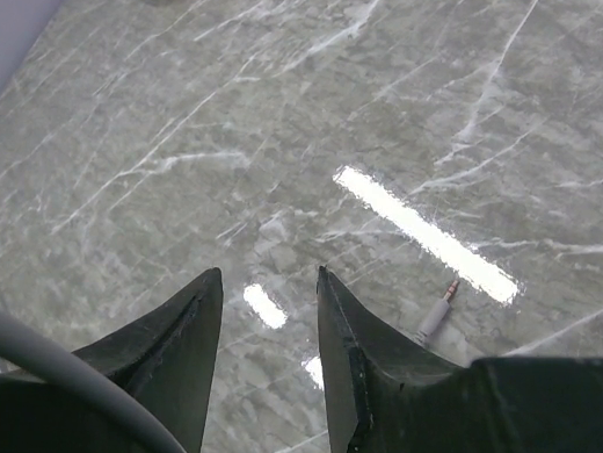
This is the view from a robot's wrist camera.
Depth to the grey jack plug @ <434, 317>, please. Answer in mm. 258 mm.
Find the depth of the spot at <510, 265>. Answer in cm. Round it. 25 cm.
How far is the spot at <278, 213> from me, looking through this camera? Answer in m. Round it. 0.33 m.
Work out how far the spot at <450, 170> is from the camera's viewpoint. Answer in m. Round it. 0.28 m.
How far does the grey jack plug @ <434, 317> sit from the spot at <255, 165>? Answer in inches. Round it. 7 in.
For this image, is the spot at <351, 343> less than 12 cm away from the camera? Yes.
